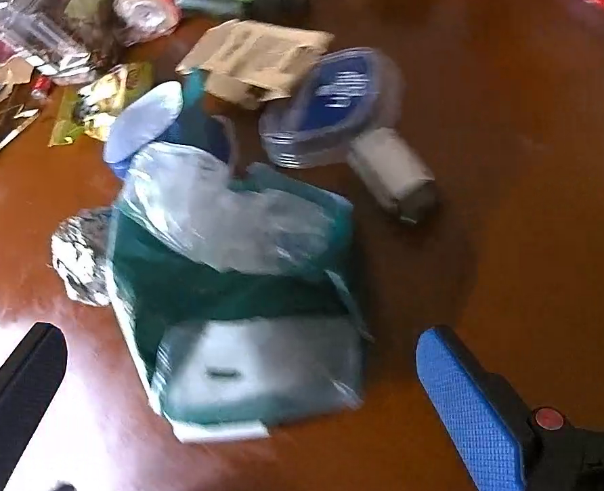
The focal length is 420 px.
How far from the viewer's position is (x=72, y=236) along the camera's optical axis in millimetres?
214

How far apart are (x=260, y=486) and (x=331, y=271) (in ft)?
0.381

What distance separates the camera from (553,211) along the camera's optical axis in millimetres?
173

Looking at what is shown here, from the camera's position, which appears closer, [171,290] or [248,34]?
[171,290]

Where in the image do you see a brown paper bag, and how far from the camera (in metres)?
(258, 57), 0.198 metres

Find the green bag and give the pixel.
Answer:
(251, 307)

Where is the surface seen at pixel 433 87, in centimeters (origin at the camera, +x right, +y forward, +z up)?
(7.5, 21.0, 8.5)

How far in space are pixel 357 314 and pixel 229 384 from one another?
59 mm

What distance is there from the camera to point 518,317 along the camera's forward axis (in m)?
0.168

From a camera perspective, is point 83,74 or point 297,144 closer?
point 297,144

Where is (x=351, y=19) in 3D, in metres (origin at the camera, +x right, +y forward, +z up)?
(0.036, 0.239, 0.143)

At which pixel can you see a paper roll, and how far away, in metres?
[393,172], 0.174 metres

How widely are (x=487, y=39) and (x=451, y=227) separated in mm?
117

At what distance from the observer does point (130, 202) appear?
6.11 inches

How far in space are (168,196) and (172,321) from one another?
0.162ft

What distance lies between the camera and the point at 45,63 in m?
0.286

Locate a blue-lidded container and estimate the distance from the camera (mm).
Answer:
(332, 104), 189 mm

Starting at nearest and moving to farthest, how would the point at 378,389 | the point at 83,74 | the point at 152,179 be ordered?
1. the point at 152,179
2. the point at 378,389
3. the point at 83,74

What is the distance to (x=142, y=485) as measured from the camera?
20.2 centimetres

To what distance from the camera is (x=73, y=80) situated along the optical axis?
12.19 inches

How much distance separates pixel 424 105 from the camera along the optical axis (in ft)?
0.686
